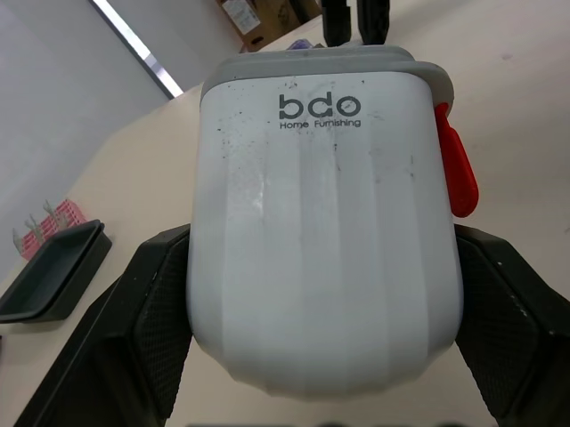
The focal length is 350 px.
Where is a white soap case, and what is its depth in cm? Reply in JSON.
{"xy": [321, 250], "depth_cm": 6.9}
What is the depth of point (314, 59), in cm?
8.8
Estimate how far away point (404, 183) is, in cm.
7.4
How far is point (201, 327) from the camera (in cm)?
7.1
